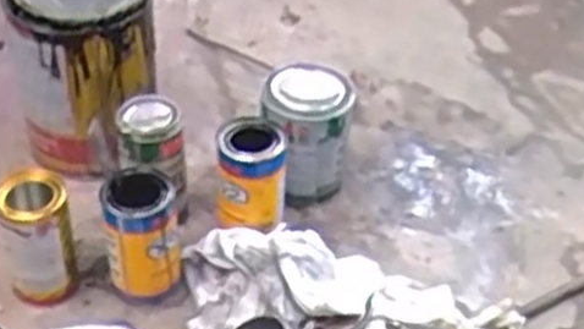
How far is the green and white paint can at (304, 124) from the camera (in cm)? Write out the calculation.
Edge pixels: (307, 62), (307, 204)
Actual span ≈ 16.0 cm
Span in pixels = 204 − 62 = 142 px
Focal length ≈ 920 px
Distance from the camera = focal length × actual span / span in pixels = 920 × 16.0 / 142 = 103.7 cm
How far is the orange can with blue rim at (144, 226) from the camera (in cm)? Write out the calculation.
Edge pixels: (135, 167), (146, 300)
Actual span ≈ 13.5 cm
Span in pixels = √((146 − 135)² + (300 − 167)²) = 133 px
Distance from the camera = focal length × actual span / span in pixels = 920 × 13.5 / 133 = 93.4 cm
